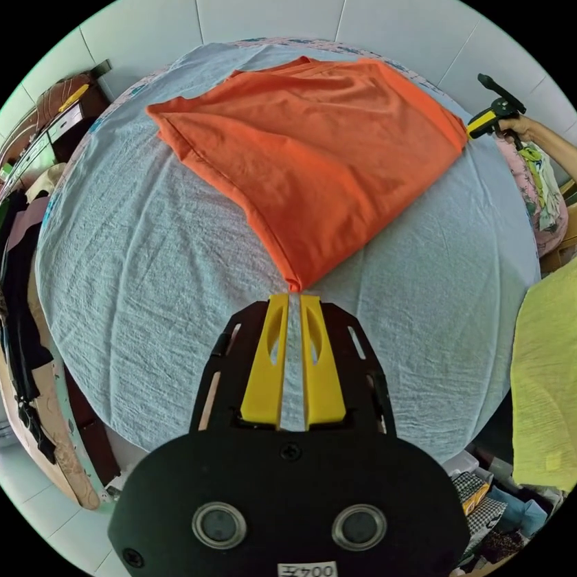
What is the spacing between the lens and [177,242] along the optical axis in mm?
249

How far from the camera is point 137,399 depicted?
20.7 cm

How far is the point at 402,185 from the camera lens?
268 millimetres

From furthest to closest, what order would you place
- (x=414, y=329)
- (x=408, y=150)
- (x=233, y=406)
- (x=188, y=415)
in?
(x=408, y=150), (x=414, y=329), (x=188, y=415), (x=233, y=406)

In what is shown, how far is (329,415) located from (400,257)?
27.5cm

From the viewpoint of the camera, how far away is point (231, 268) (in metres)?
0.25

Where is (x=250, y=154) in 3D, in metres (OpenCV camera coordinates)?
(-0.060, -0.210, 0.262)

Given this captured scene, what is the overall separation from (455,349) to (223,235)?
414 mm

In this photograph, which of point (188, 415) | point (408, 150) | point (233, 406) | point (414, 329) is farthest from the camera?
point (408, 150)

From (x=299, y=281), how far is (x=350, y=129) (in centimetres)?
32.1

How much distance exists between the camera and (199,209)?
0.26 meters

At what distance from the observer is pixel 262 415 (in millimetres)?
58

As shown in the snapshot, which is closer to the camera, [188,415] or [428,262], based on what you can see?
[188,415]

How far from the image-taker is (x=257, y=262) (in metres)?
0.25

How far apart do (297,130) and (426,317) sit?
0.38 metres

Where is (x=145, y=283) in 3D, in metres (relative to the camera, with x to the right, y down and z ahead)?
(-0.206, -0.010, 0.238)

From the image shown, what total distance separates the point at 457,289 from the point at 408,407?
0.715ft

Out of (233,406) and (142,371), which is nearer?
(233,406)

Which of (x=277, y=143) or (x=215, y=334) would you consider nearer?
(x=215, y=334)

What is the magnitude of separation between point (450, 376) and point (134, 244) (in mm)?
559

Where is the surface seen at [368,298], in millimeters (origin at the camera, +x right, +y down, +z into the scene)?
(109, 13, 251)

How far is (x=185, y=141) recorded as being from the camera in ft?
0.81

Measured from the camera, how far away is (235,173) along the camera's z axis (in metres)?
0.25
